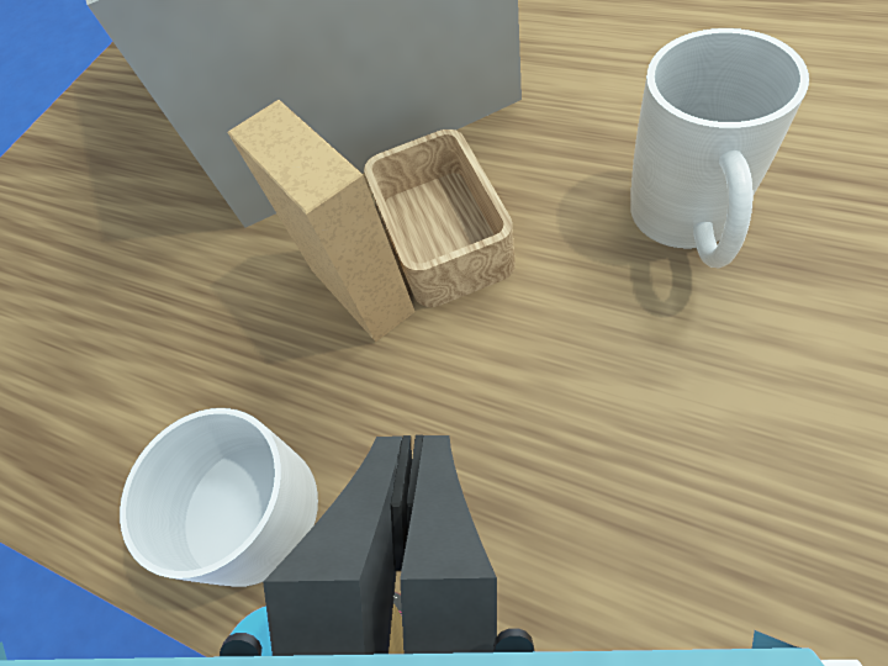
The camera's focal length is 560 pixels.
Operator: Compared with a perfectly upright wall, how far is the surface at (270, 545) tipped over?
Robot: About 1°.
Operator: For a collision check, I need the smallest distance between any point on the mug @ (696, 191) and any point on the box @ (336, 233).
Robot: About 14.2cm.
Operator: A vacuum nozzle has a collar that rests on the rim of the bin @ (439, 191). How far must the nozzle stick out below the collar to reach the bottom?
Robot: About 3.4cm.
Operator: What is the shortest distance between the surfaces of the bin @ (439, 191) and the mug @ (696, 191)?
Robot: About 7.4cm.
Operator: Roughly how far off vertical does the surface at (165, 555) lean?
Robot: About 1°.
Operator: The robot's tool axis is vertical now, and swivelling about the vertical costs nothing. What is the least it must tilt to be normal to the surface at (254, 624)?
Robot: About 0°.
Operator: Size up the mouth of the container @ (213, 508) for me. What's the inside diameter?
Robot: About 6.9cm.
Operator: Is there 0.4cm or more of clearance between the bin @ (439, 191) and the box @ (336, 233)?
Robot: Yes.
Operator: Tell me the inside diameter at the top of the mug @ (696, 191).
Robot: About 6.4cm.
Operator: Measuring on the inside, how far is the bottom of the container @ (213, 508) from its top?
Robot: About 4.7cm.
